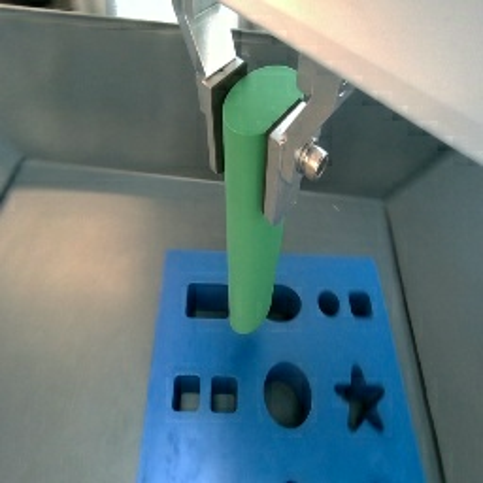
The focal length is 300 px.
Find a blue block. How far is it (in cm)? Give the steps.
Location: (214, 387)
Opposite edges: (151, 366), (397, 366)
Apparent span = 397 - 151 = 246 px
Real span ≈ 22.8 cm
Depth = focal length * real span / apparent span = 300 * 22.8 / 246 = 27.8 cm
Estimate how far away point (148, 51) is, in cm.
34.4
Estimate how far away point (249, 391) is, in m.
0.259
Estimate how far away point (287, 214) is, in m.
0.413
